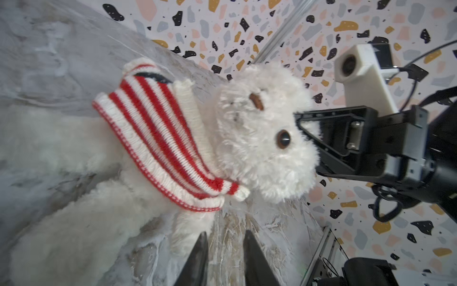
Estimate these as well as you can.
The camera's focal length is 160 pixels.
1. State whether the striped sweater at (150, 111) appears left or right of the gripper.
left
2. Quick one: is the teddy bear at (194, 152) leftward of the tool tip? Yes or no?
yes
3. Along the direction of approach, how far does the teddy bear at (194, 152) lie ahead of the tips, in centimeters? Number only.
7.3
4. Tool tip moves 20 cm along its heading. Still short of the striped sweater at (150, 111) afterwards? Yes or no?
no
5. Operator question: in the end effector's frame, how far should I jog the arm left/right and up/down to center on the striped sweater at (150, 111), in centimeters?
left: 6.8 / up: 5.1
